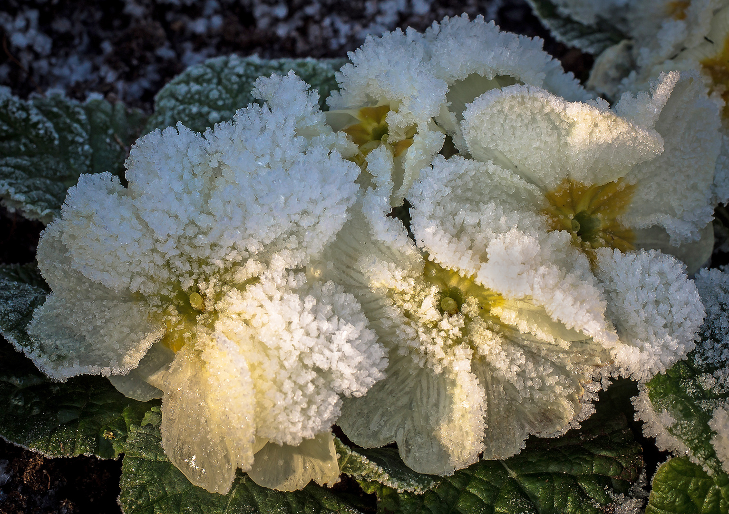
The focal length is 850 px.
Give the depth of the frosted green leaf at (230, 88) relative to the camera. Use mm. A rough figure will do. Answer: approx. 108 mm
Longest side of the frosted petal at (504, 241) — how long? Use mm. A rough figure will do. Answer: approx. 24 mm
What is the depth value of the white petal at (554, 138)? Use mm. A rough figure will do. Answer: approx. 84 mm
